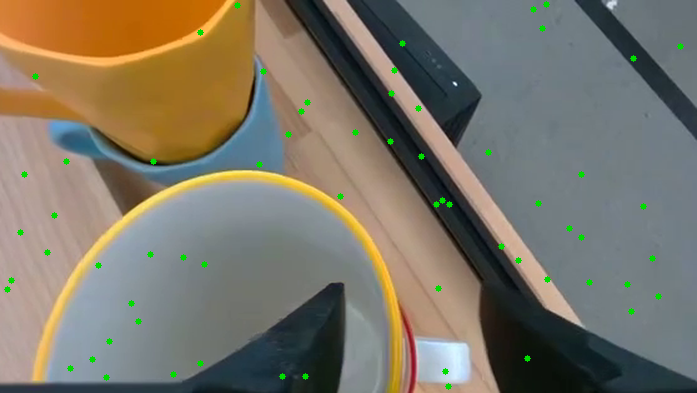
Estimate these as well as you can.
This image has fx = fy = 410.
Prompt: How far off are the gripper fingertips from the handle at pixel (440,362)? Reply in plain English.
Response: Around 7.1 centimetres, I'd say.

